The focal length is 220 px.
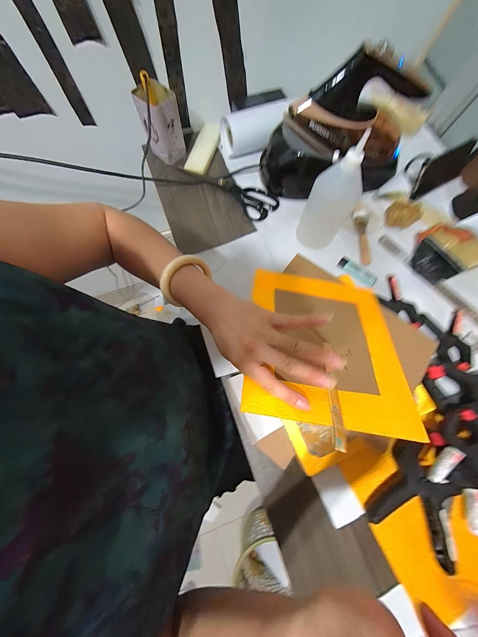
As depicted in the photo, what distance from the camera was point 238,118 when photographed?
464mm

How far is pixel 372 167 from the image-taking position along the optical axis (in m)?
0.459

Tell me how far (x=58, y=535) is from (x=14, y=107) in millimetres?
658

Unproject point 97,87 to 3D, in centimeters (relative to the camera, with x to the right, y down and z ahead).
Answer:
(-25.3, -41.2, 38.7)

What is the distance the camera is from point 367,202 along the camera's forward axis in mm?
485

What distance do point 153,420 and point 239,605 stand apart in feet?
0.649

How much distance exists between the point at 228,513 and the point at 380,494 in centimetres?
85.0

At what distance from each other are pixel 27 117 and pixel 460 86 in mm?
925

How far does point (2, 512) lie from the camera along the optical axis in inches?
4.69

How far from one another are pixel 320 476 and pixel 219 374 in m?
0.224

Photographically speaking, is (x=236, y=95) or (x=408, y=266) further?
(x=236, y=95)

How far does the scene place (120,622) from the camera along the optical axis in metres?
0.151

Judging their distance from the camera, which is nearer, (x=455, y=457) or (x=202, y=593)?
(x=202, y=593)

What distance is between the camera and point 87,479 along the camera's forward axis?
6.33 inches

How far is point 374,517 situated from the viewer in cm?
30.2

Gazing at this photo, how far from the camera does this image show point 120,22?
0.325m

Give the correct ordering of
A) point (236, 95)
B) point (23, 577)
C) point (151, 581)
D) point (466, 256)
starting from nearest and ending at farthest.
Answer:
1. point (23, 577)
2. point (151, 581)
3. point (466, 256)
4. point (236, 95)

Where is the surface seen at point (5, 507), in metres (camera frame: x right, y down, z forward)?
(-0.130, 0.105, 0.121)

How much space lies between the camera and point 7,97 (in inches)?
15.12

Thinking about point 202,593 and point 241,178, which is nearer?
point 202,593

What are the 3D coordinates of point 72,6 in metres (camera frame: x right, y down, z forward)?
(-0.238, -0.447, 0.311)

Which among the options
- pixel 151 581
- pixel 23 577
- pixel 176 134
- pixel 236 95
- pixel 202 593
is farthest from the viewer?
pixel 236 95

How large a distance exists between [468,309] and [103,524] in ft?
2.082
